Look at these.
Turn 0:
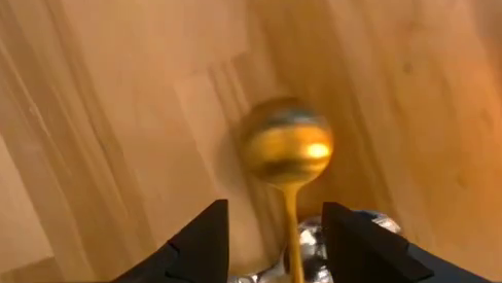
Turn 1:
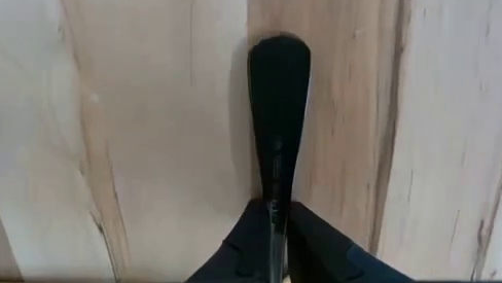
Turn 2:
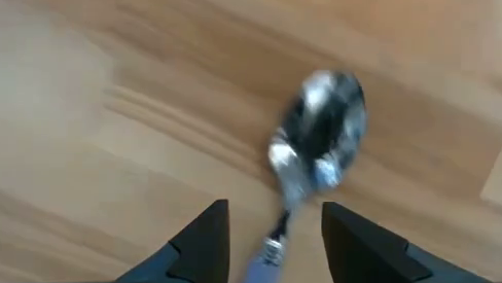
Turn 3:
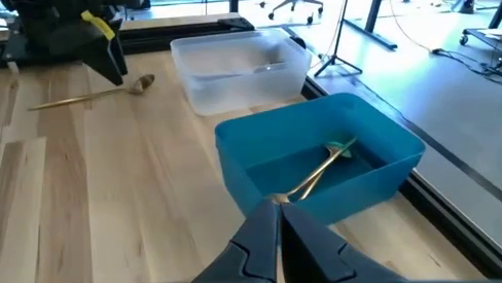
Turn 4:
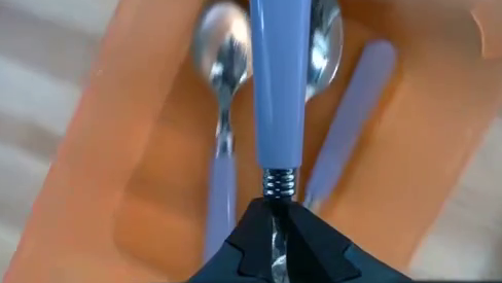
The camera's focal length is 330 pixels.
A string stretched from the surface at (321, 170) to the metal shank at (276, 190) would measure 87 mm.
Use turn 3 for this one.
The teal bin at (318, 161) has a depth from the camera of 399 mm.
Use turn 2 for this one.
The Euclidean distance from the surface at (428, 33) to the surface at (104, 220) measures 169 mm.
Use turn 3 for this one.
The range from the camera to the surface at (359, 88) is 2440 mm.
